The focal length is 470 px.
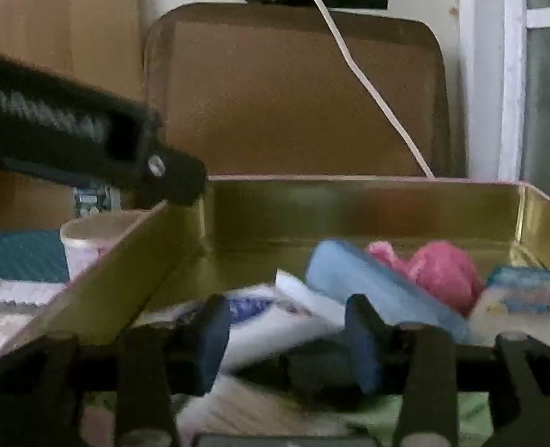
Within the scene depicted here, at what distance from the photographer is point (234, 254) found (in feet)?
1.368

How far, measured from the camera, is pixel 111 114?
0.117m

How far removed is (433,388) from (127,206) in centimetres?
51.6

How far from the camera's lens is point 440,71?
0.529m

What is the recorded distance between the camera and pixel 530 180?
52.1cm

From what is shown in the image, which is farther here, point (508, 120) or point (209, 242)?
point (508, 120)

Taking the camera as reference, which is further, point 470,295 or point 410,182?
point 410,182

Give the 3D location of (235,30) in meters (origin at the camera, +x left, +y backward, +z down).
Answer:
(0.047, -0.510, -0.222)

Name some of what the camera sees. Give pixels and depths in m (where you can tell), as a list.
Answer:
- paper cup (95,237): 0.324 m
- light blue roll (374,285)
- small white-and-blue pack (530,304): 0.236 m

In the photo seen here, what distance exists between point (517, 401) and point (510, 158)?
0.558m

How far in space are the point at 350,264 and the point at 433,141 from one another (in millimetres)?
329

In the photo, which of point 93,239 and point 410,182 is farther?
point 410,182

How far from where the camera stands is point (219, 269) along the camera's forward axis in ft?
1.281

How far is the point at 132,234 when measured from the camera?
0.284m

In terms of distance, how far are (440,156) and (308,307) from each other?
1.186 ft

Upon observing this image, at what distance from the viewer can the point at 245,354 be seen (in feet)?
0.760

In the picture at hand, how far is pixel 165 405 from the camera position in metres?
0.067

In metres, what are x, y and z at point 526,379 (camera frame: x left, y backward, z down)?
(-0.042, -0.069, 0.028)
